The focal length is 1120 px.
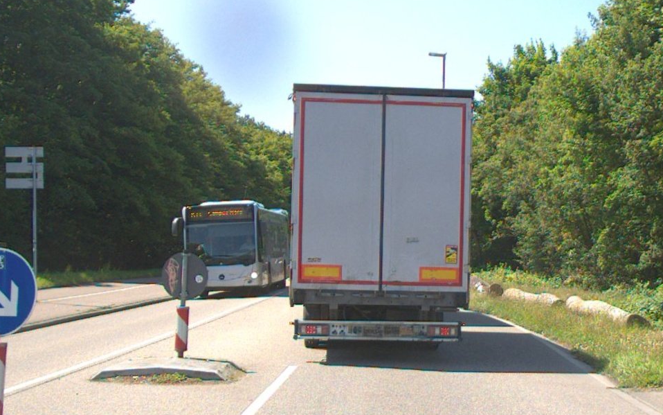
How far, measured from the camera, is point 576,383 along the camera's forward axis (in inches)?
539

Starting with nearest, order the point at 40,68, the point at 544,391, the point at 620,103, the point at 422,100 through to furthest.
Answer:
the point at 544,391 → the point at 422,100 → the point at 620,103 → the point at 40,68

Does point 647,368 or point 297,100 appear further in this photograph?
point 297,100

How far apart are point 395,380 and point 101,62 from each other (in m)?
43.0

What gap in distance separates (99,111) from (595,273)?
28.3m

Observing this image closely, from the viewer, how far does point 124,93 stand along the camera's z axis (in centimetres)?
5648

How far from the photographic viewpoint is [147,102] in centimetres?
6183

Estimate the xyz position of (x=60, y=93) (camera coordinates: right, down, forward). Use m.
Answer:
(-12.68, -5.05, 54.64)

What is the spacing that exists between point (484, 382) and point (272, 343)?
20.1 ft

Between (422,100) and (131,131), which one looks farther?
(131,131)

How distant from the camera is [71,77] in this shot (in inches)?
2051

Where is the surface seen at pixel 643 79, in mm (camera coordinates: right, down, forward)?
(9958, -3904, 35092)

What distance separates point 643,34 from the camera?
3620 cm

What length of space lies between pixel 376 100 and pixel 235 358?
13.9ft

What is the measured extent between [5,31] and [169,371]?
4076cm

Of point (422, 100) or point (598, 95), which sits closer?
point (422, 100)

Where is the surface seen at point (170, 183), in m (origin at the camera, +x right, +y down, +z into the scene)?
(-9.05, -1.29, 64.86)

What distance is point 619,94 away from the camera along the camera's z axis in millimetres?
34968

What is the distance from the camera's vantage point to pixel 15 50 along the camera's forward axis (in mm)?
52775

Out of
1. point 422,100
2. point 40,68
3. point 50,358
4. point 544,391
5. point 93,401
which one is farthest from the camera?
point 40,68

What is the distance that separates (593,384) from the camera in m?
13.7

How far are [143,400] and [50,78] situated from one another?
5307 cm

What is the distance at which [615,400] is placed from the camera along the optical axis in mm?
12069
